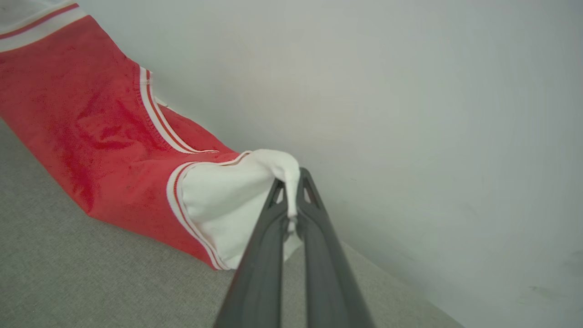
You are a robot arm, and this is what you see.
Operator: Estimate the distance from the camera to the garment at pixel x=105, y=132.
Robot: 0.253 m
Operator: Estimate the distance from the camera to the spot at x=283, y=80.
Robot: 0.387 m
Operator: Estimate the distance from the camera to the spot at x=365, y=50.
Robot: 0.306 m
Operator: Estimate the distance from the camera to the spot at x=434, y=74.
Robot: 0.285 m
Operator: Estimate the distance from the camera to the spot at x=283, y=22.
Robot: 0.334 m
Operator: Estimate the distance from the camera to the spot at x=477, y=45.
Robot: 0.250 m
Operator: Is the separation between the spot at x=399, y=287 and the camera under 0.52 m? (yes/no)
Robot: Yes
